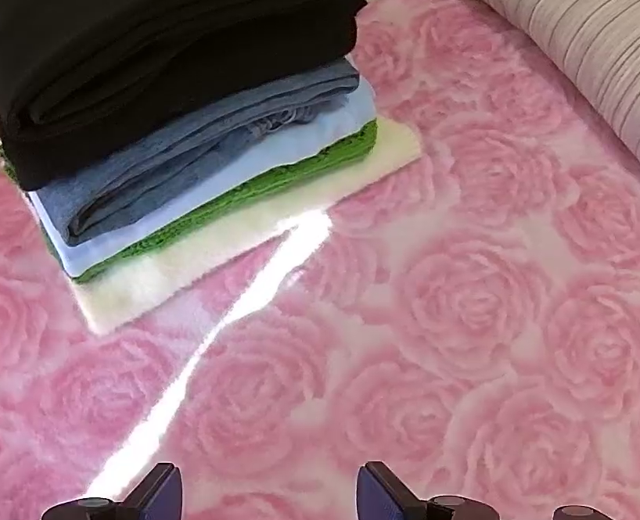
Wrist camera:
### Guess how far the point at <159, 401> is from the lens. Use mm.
399 millimeters

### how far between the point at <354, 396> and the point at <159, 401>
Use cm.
14.2 centimeters

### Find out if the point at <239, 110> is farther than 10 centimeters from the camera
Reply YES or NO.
YES

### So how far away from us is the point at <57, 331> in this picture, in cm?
41.7 centimeters

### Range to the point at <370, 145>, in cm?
47.0 centimeters

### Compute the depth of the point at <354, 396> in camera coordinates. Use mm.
412 millimeters

